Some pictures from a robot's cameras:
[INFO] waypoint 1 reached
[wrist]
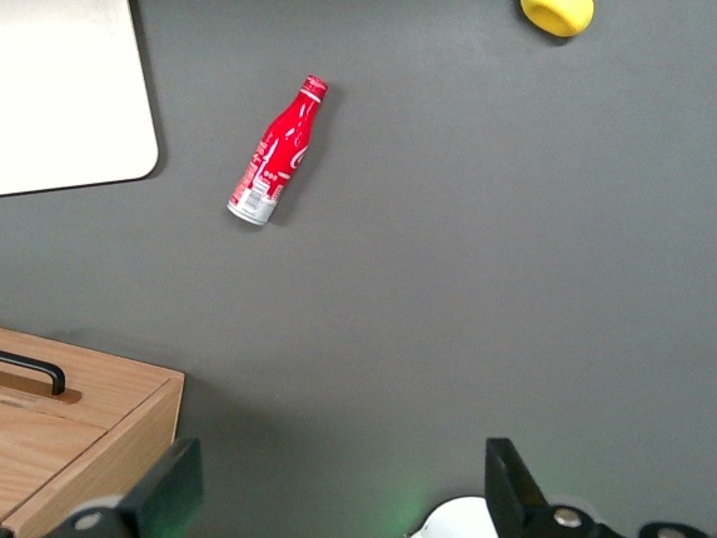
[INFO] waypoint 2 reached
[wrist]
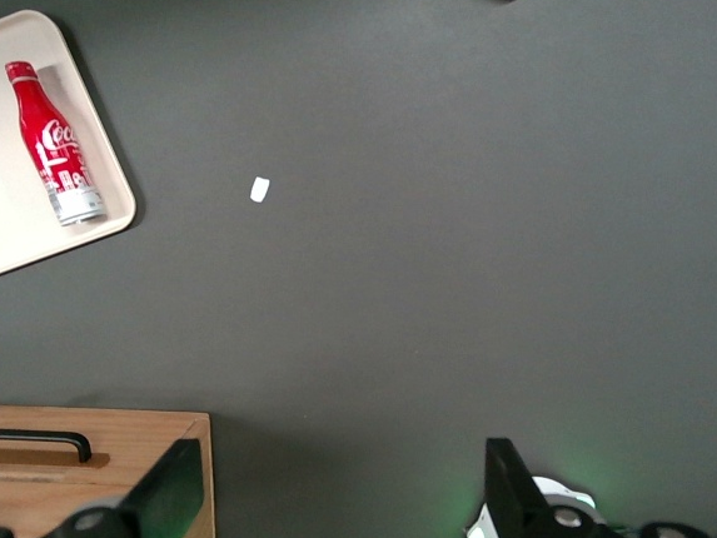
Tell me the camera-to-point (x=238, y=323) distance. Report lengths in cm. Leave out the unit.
64.5
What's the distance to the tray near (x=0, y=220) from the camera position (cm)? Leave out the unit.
62.8
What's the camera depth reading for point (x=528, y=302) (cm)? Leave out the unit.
63.1
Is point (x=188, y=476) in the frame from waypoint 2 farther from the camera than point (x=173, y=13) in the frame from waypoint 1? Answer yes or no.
No
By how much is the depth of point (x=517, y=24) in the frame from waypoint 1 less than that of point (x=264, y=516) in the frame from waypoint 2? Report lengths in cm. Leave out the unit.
10.7
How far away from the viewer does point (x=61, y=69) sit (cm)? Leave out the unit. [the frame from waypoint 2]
59.5
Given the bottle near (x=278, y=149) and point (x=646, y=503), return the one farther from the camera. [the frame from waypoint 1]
point (x=646, y=503)
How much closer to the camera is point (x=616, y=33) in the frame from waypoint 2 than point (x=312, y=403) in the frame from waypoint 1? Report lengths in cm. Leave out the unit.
10.7
